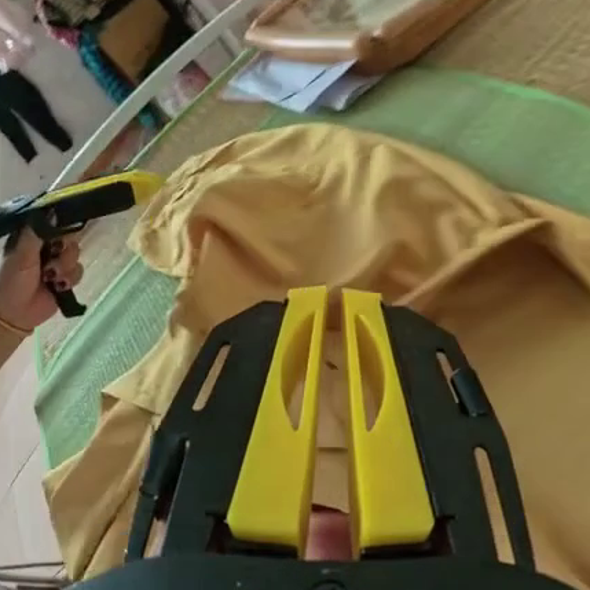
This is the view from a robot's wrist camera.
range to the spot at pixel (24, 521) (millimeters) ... 1912
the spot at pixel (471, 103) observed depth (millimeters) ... 472
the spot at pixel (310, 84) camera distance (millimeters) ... 652
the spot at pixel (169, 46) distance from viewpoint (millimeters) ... 2452
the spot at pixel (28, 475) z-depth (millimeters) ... 2078
